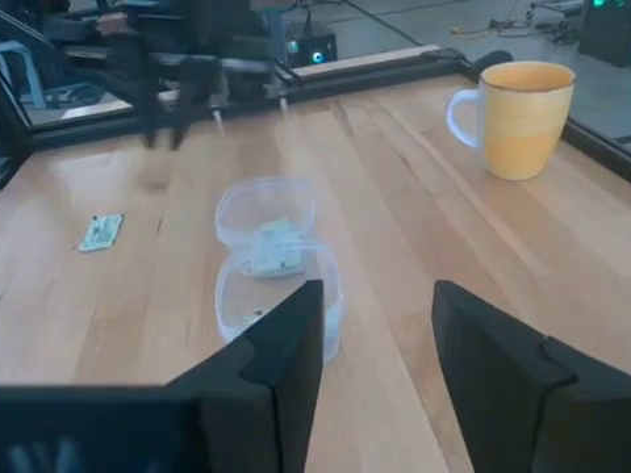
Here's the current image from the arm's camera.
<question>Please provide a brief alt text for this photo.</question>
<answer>A dark robotic gripper faces a tabletop with a yellow mug, clear plastic containers and a small packet.</answer>
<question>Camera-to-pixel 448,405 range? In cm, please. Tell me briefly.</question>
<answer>Roughly 26.2 centimeters from the viewpoint.</answer>
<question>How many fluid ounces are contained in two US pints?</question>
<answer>32 US fluid ounces</answer>
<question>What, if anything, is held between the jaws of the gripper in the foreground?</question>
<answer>Nothing is held between the open jaws of the gripper.</answer>
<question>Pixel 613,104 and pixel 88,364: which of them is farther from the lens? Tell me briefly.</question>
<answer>Farther: pixel 613,104</answer>
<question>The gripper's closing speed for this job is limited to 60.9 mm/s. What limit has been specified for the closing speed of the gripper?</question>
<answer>The closing speed is limited to 60.9 mm/s.</answer>
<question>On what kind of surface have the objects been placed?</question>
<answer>A light wooden tabletop</answer>
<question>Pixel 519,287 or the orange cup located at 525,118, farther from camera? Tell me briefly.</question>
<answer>The orange cup located at 525,118, I'd say.</answer>
